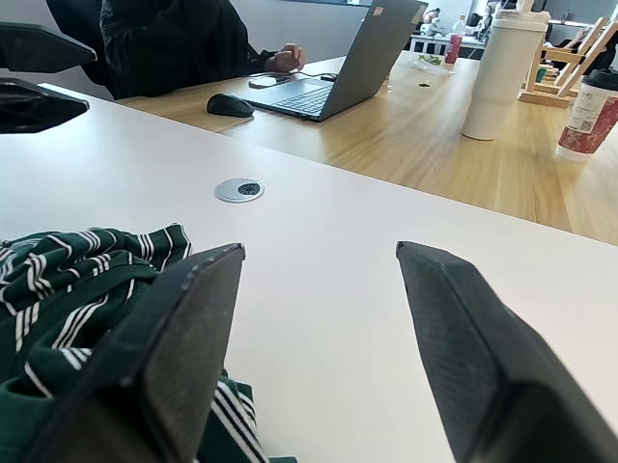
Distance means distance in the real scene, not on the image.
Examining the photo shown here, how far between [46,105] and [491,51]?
57.8cm

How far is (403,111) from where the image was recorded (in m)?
0.72

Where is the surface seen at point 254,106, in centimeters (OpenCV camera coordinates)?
(-13.8, -32.6, 69.1)

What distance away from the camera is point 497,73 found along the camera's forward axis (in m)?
0.48

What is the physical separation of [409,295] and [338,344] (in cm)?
13.0

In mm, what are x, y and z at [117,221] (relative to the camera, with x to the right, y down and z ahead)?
(-208, -25, 312)

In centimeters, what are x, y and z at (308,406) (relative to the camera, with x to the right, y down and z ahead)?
(-0.3, 9.9, 17.9)

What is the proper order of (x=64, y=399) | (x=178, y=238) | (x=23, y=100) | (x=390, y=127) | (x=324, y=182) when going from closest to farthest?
1. (x=64, y=399)
2. (x=23, y=100)
3. (x=178, y=238)
4. (x=324, y=182)
5. (x=390, y=127)

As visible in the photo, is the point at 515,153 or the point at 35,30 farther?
the point at 515,153

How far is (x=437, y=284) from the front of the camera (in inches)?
2.81

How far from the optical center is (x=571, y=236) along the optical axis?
13.32 inches

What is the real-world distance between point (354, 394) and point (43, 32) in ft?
1.09

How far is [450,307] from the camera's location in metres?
0.07

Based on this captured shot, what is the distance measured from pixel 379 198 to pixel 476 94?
32.1 centimetres

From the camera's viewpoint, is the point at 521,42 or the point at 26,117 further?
the point at 521,42

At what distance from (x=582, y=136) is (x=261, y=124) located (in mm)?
561

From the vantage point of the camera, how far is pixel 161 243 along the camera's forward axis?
25.7 centimetres

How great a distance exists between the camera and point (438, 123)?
65.5cm

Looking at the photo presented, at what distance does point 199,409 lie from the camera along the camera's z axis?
0.07m

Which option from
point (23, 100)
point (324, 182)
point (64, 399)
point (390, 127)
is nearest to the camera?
point (64, 399)

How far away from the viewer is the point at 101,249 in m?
0.22

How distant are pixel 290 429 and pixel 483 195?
1.283ft

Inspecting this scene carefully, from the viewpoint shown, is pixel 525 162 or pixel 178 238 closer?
pixel 178 238
